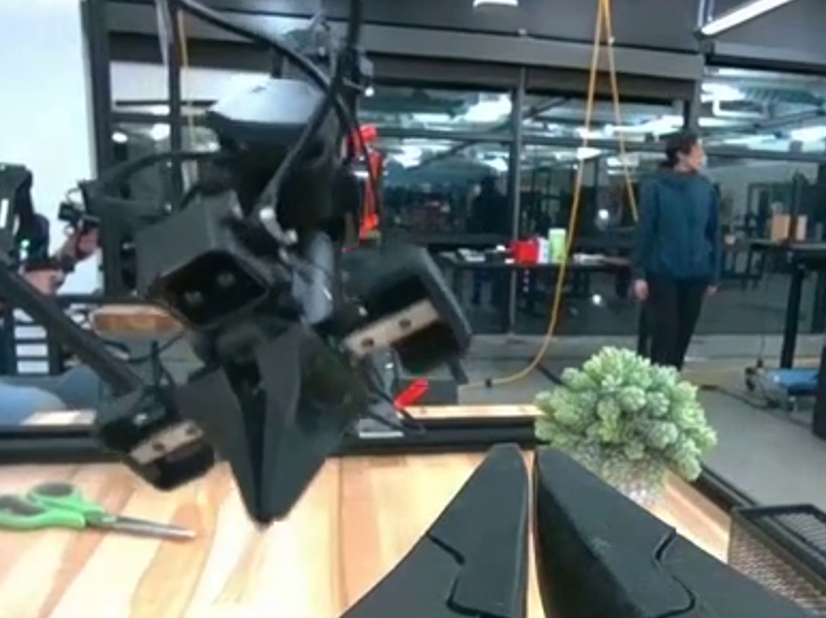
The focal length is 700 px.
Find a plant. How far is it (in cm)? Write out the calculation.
Pixel: (619, 415)
Opposite edges: (562, 376), (698, 462)
Span in the image = √((698 − 562)² + (462 − 376)²) = 161 px
Physical span ≈ 13.7 cm
Depth = focal length × physical span ÷ span in the image = 700 × 13.7 ÷ 161 = 59.6 cm
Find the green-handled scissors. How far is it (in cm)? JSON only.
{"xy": [54, 507], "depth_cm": 57.8}
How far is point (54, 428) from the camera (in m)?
0.73
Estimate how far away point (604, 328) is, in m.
5.07
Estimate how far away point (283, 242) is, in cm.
33.1
